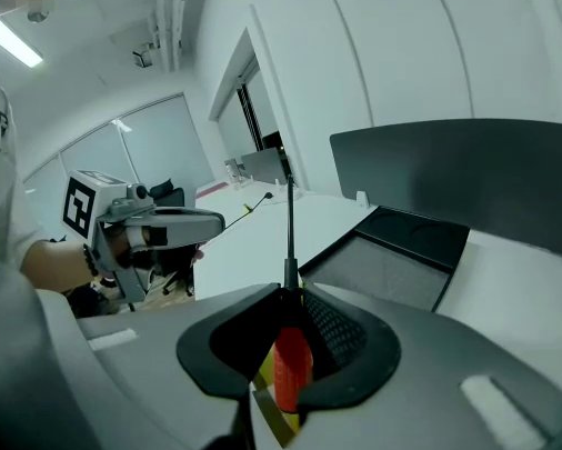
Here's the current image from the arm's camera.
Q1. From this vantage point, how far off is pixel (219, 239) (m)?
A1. It's 0.683 metres away.

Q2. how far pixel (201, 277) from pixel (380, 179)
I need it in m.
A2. Best guess: 0.611 metres.

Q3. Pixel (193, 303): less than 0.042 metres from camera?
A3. No

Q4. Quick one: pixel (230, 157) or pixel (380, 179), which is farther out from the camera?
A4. The more distant is pixel (230, 157).

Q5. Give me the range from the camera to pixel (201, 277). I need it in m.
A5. About 0.498 metres.

